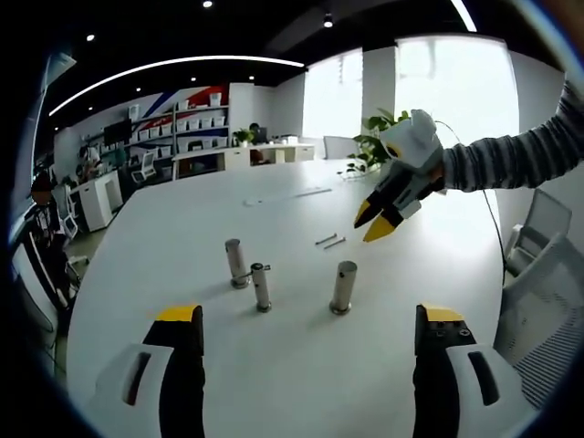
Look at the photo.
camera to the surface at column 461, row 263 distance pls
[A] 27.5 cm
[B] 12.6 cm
A
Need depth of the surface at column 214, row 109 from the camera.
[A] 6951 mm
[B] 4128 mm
B
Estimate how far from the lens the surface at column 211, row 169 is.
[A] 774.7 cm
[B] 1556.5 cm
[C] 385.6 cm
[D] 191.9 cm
C
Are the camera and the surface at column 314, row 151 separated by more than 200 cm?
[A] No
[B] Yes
B
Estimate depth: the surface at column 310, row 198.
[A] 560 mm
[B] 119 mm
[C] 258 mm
A
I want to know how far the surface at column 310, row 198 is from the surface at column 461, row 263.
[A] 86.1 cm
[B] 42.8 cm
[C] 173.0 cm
B
